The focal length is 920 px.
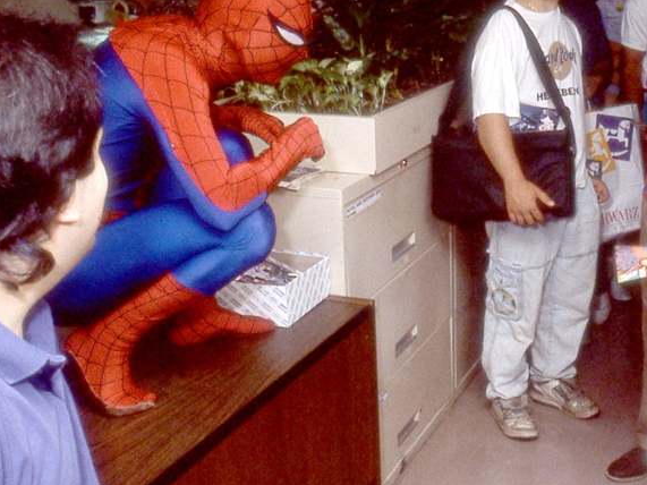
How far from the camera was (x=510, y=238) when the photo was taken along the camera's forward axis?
295 centimetres

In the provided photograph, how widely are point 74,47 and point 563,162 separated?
1.94 m

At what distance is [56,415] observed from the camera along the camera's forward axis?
3.44 ft

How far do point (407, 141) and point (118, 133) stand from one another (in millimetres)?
1184

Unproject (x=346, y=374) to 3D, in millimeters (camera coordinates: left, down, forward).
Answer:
(-58, 332, 2325)

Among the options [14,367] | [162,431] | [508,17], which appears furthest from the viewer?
[508,17]

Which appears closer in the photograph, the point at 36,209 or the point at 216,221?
the point at 36,209

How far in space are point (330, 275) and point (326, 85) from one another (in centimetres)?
59

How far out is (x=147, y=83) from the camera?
1773mm

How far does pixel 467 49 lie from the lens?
291 cm

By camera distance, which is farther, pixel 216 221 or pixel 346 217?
pixel 346 217

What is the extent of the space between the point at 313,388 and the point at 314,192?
22.5 inches

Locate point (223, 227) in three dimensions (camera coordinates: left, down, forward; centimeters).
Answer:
(19, -3, 186)

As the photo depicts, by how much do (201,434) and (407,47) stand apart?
1.65m

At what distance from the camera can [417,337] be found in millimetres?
2992

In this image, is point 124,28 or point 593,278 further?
point 593,278

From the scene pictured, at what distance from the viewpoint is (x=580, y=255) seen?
302 centimetres

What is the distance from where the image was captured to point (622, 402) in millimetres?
3269

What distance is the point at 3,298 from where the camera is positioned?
1028mm

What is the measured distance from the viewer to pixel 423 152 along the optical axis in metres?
2.94

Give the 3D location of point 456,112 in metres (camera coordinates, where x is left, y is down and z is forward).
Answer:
(-0.43, -0.42, 2.99)

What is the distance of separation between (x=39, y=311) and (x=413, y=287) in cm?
187

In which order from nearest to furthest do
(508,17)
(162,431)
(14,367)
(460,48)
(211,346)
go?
1. (14,367)
2. (162,431)
3. (211,346)
4. (508,17)
5. (460,48)
